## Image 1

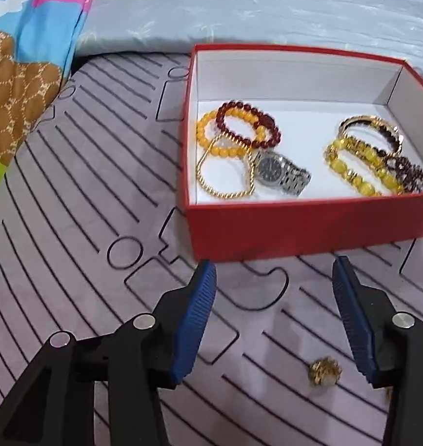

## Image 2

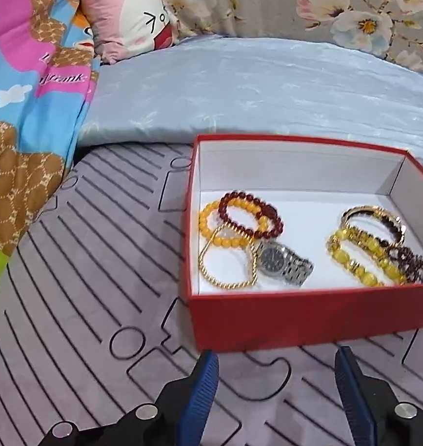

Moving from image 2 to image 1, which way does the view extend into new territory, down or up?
Down
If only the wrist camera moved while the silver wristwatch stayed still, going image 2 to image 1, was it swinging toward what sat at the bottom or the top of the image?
The bottom
